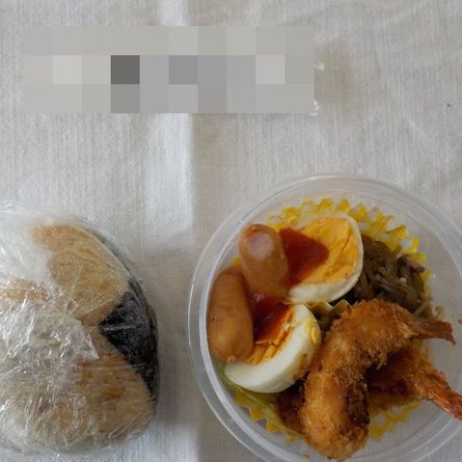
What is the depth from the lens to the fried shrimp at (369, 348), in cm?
24.0
